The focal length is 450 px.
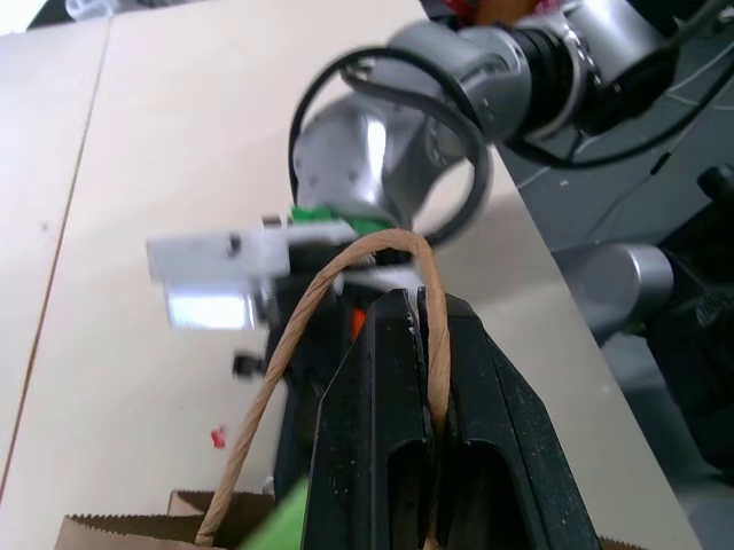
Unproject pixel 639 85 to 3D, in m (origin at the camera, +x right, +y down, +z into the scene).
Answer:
(0.164, -0.114, 0.266)

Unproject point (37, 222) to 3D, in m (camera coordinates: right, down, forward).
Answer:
(-0.284, -0.047, 0.388)

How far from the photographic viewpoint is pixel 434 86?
8.73 inches

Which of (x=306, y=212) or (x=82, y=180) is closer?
(x=306, y=212)

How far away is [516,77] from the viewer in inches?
9.36

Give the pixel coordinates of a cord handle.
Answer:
(307, 303)

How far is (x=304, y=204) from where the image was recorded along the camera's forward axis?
221 mm

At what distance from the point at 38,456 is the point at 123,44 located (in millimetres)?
486

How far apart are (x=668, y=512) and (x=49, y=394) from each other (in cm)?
39.0

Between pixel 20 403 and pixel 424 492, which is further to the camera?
pixel 20 403

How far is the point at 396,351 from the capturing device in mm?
69

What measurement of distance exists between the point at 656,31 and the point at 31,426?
45.3cm

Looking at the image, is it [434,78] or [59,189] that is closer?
[434,78]

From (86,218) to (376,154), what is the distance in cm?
30.2

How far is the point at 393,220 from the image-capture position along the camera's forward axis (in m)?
0.21

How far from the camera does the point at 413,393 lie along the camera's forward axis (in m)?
0.06

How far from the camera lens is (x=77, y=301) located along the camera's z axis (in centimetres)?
34.2

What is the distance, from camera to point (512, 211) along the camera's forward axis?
36.4 centimetres
